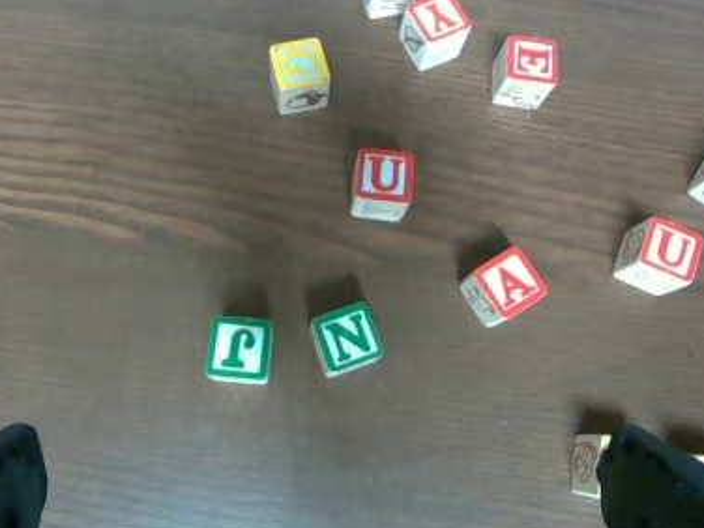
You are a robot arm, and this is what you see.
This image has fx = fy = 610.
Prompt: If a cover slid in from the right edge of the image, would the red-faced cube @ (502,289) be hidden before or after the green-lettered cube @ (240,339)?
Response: before

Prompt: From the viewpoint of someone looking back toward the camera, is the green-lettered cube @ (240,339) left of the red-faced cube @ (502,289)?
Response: no

